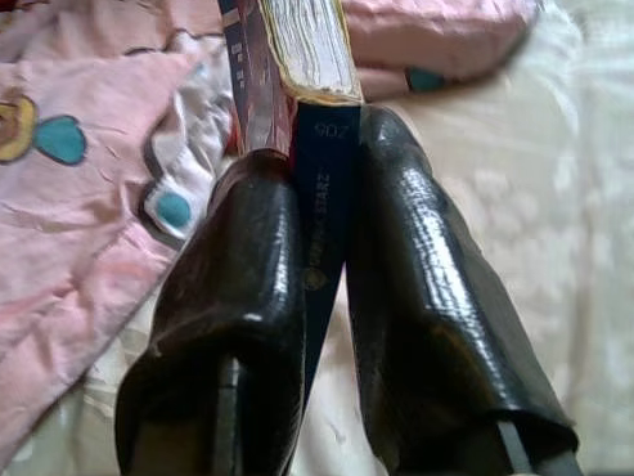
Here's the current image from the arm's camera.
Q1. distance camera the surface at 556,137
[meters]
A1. 0.468 m.

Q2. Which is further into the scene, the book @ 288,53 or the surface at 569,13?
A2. The surface at 569,13.

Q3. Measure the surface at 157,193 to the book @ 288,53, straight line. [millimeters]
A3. 320 mm.

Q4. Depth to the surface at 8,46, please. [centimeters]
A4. 55.5 cm.

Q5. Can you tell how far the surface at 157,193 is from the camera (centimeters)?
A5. 38.3 cm.

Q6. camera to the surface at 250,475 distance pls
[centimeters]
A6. 7.4 cm.

